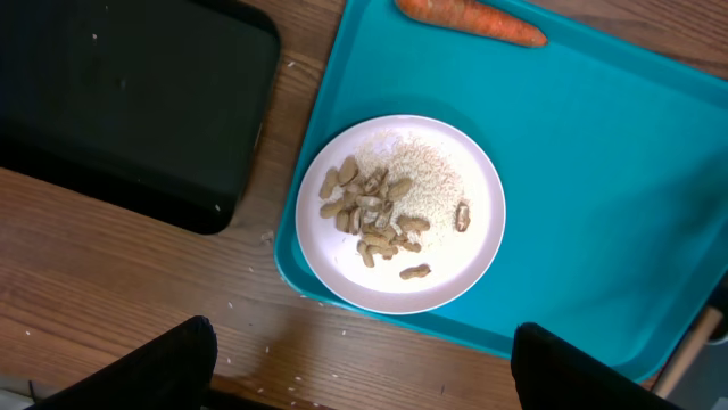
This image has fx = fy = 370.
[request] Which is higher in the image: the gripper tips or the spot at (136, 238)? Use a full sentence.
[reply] The spot at (136, 238) is higher in the image.
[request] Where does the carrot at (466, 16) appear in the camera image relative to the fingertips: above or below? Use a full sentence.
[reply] In the camera image, the carrot at (466, 16) is above the fingertips.
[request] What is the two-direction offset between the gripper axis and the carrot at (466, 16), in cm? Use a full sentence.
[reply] Aligning the claw with the carrot at (466, 16) in the tool frame takes 7.8 centimeters right and 7.8 centimeters up.
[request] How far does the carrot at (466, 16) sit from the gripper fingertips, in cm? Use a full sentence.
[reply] The carrot at (466, 16) lies roughly 26.9 centimeters from the fingertips.
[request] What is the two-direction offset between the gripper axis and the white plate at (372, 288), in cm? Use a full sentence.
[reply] The in-plane displacement from the gripper axis to the white plate at (372, 288) amounts to 0.7 centimeters right and 16.1 centimeters down.
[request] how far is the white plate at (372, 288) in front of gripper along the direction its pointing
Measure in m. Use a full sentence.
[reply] To be level with the white plate at (372, 288), the gripper must still advance 0.220 meters.
